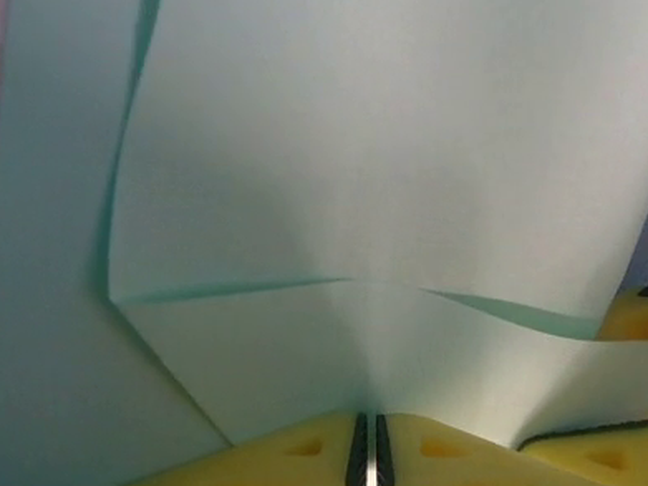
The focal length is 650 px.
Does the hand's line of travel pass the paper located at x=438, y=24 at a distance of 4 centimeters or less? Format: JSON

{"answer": false}

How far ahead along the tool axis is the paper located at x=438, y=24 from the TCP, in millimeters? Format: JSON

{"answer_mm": 13}

